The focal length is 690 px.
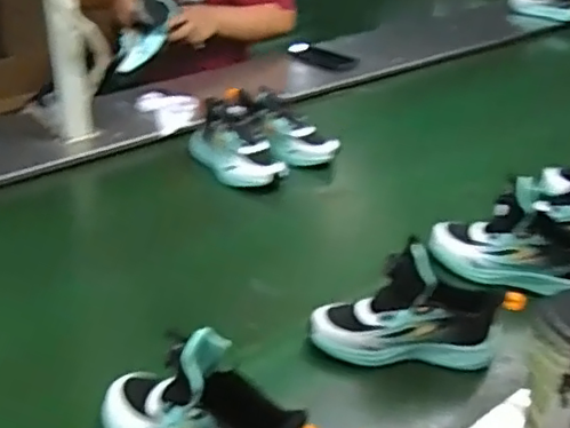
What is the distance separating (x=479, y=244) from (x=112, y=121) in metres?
0.73

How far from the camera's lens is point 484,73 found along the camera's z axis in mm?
2141

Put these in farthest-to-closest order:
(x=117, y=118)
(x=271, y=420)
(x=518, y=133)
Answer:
(x=518, y=133) > (x=117, y=118) > (x=271, y=420)

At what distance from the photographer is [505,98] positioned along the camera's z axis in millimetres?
2118

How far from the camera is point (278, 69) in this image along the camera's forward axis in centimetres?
169.7

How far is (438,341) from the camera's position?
817mm

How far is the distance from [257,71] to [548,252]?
93.8 centimetres

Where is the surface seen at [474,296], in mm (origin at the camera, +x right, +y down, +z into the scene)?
(217, 95, 826)

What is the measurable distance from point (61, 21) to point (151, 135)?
0.26m

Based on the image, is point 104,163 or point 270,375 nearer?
point 270,375

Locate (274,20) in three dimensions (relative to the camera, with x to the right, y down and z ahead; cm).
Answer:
(-3.0, -52.3, 186.5)

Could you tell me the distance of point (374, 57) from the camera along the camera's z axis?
1988 millimetres

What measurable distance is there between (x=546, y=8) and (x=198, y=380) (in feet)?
7.02

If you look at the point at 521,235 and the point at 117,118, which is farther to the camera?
the point at 117,118

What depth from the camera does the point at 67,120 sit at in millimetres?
1261

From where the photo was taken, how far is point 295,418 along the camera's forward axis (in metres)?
0.63

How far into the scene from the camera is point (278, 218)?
108.1 centimetres

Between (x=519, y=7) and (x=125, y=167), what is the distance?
1.72m

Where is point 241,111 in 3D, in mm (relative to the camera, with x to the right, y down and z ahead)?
(-77, -179, 1205)

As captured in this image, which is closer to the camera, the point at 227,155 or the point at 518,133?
the point at 227,155

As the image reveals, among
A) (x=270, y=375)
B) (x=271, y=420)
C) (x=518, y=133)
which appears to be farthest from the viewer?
(x=518, y=133)

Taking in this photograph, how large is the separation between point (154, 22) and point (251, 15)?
30.5 cm

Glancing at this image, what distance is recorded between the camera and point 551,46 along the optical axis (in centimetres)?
210.7
